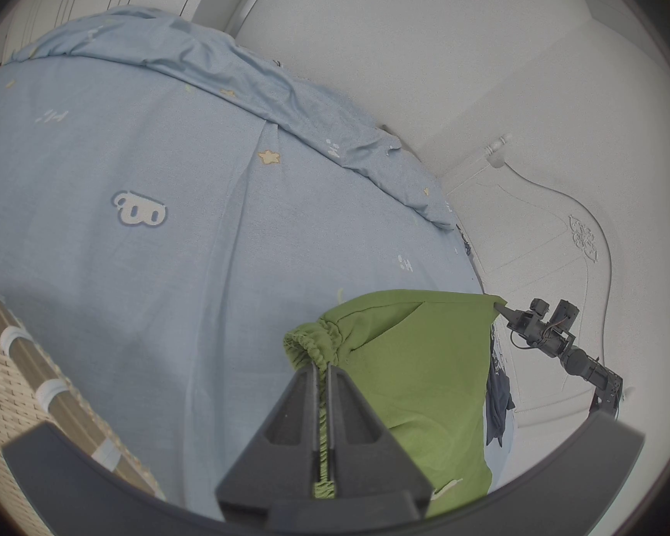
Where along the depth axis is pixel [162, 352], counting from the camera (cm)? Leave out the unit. 9.7
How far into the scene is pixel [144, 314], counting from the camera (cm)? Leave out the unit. 9.8
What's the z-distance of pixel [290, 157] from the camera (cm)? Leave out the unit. 29.1
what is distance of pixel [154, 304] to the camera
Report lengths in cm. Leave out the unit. 10.6
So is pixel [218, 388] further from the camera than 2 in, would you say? Yes.
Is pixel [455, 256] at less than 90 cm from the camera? Yes.
